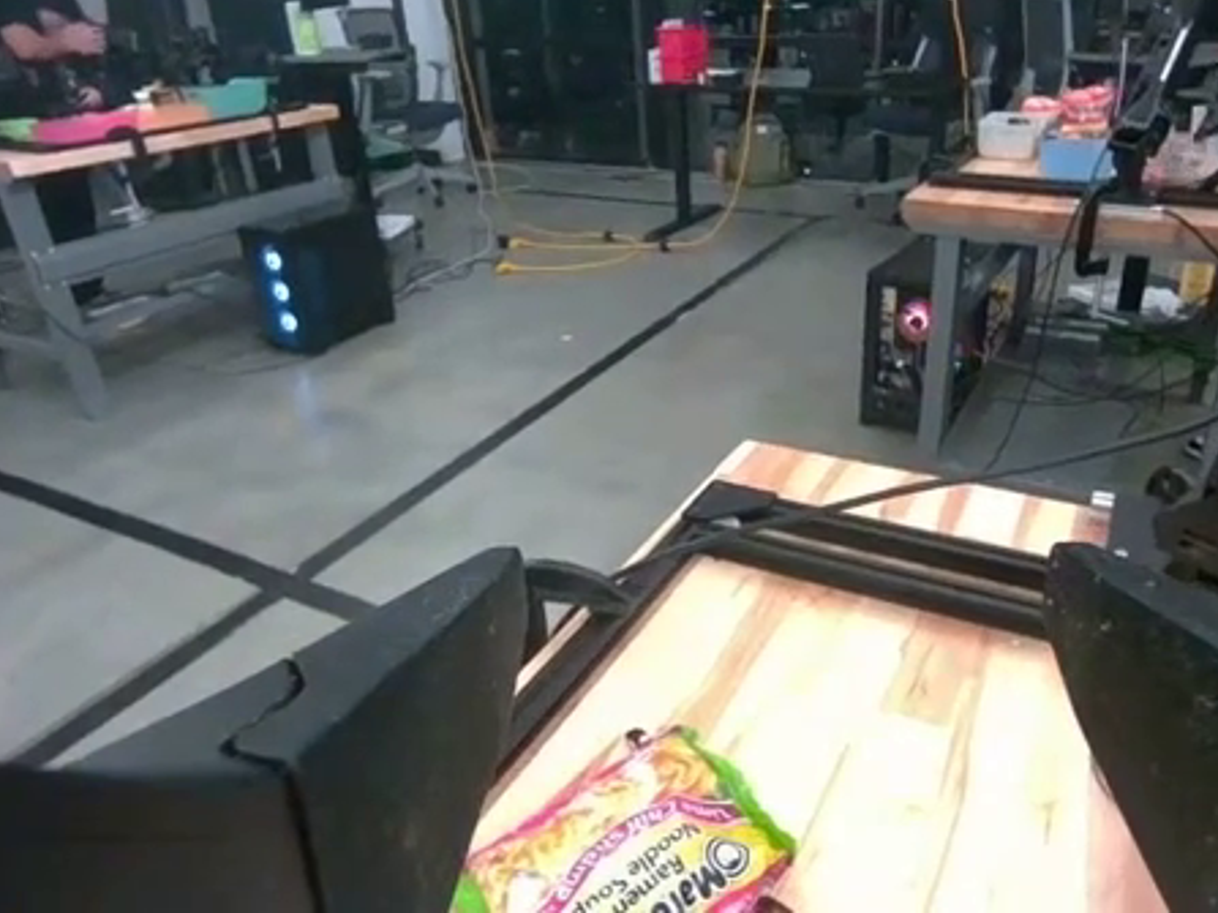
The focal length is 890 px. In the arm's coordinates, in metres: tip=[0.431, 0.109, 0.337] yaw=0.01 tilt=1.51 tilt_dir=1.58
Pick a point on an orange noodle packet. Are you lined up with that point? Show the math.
Orange noodle packet: pixel (633, 832)
Where the gripper would land, going straight down: below the picture
Error right in the picture ≈ -0.061 m
Error up in the picture ≈ 0.226 m
Picture right, in the arm's axes = (cos(yaw), sin(yaw)) = (cos(0.01), sin(0.01)) = (1.000, 0.010)
Picture up, in the arm's axes = (-sin(yaw), cos(yaw)) = (-0.010, 1.000)
Move = error right × picture right + error up × picture up = -0.061 × (1.000, 0.010) + 0.226 × (-0.010, 1.000) = (-0.063, 0.225) m
Goal = tip + move = (0.431, 0.109) + (-0.063, 0.225) = (0.368, 0.334) m
Length of the move = √((-0.063)² + 0.225²) = 0.234 m
Lined up (within 0.02 m)? 0.234 ≥ 0.02, so no
